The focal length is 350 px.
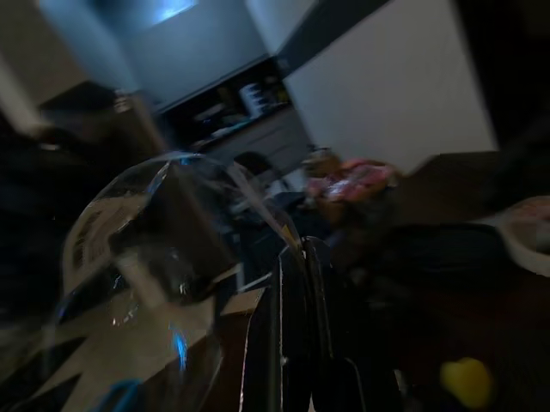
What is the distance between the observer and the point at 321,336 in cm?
7.0

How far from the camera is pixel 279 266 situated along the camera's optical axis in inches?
3.59

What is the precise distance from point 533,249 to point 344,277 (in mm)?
318

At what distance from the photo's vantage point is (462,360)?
260 mm

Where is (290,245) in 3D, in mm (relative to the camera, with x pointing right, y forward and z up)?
(5, 102, -13)

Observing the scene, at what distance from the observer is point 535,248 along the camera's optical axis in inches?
12.48

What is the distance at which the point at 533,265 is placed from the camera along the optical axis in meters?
0.303

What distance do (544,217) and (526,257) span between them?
0.197 ft

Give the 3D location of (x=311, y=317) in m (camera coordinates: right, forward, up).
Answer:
(0.008, 0.076, -0.025)

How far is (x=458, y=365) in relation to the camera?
0.778 ft

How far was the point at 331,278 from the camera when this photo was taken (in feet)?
0.276

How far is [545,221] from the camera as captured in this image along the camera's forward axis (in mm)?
333

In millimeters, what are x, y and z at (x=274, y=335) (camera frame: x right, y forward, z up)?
(0, 71, -27)

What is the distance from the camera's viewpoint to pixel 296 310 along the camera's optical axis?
0.251ft
